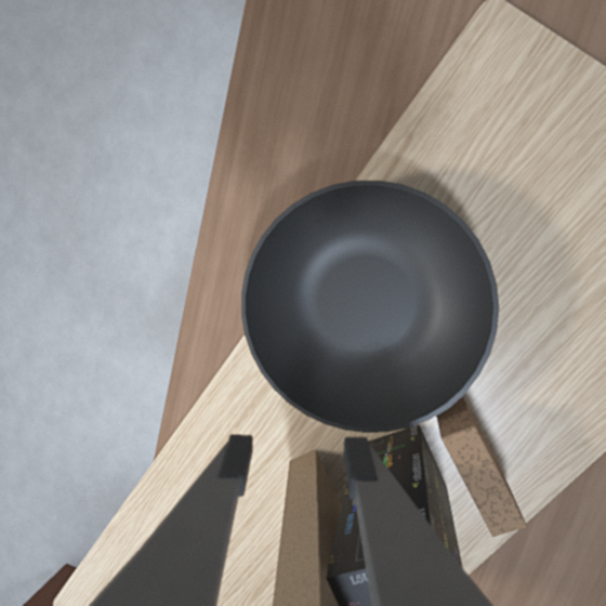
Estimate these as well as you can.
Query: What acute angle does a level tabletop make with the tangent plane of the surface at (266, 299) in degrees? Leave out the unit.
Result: 50
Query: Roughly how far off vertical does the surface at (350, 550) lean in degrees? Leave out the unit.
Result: 0
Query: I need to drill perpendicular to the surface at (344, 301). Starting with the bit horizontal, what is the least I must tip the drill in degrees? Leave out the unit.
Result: 90
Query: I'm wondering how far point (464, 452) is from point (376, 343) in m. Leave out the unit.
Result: 0.088
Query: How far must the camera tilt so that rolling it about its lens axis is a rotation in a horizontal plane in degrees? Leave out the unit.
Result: 15
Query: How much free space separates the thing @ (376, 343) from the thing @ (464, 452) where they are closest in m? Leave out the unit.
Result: 0.009
